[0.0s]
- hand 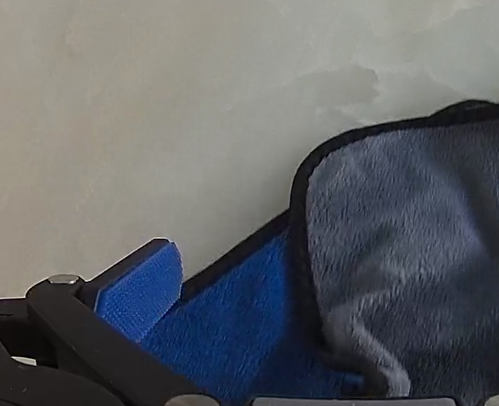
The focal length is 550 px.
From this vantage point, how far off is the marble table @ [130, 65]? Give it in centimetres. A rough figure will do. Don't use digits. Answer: Thirty-four centimetres.
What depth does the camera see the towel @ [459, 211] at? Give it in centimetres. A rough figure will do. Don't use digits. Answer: Twenty-five centimetres.
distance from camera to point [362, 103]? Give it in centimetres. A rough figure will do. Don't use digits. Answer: Thirty-one centimetres.
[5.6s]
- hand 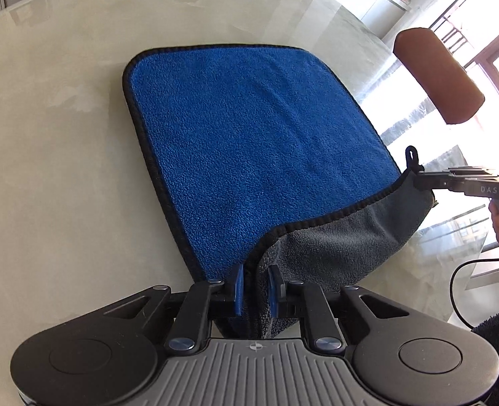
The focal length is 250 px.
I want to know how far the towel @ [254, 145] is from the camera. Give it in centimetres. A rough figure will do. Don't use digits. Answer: Twenty-one centimetres.
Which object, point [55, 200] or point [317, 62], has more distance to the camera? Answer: Point [317, 62].
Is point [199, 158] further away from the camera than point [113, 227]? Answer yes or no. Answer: Yes.
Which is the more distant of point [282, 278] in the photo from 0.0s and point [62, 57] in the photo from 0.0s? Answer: Point [62, 57] in the photo from 0.0s.
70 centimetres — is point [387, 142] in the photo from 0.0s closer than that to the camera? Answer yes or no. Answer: Yes.
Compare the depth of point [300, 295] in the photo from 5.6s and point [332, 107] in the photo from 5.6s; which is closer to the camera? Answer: Point [300, 295] in the photo from 5.6s.
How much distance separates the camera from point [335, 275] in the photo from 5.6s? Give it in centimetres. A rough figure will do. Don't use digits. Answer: Seventeen centimetres.
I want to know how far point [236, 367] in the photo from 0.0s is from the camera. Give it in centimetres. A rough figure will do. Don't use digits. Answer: Twenty-three centimetres.
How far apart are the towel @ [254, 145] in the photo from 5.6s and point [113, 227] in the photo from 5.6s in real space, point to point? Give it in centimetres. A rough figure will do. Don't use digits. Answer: Thirteen centimetres.
